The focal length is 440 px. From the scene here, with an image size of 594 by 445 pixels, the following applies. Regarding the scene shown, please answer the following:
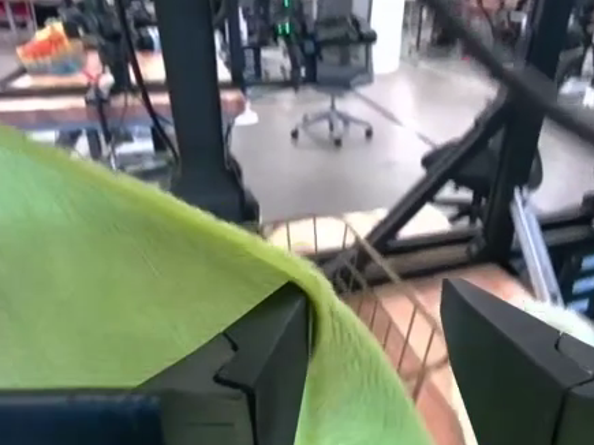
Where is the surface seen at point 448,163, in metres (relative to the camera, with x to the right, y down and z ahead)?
(0.163, -0.064, 0.461)

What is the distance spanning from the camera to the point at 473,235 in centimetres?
56.1

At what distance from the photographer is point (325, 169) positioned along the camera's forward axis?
108.83 inches

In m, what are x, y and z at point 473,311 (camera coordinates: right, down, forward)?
(0.034, 0.017, 0.083)

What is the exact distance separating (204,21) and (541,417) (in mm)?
397

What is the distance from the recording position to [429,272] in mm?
524

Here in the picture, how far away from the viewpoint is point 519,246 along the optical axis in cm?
53.4

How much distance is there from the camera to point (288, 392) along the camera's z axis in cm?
8.0

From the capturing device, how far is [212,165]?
46.1cm

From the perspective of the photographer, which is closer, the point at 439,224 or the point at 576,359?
the point at 576,359

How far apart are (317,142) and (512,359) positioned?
317.8 centimetres

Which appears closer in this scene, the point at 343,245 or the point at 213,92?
the point at 213,92

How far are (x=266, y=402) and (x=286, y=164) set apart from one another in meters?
2.809

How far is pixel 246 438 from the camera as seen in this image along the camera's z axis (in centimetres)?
5.6

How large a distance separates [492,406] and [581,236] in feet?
1.998

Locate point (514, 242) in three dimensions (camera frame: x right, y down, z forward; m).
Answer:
(0.274, 0.025, 0.533)

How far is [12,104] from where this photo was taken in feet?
3.806

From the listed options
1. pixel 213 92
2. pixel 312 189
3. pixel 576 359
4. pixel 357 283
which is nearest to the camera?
pixel 576 359

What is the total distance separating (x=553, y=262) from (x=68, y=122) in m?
1.137

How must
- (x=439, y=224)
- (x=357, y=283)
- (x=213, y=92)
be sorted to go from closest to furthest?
(x=213, y=92) < (x=357, y=283) < (x=439, y=224)

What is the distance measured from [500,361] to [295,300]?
4.0 cm

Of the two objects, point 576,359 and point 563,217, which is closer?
point 576,359

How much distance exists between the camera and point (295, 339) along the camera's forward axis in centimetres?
8.4
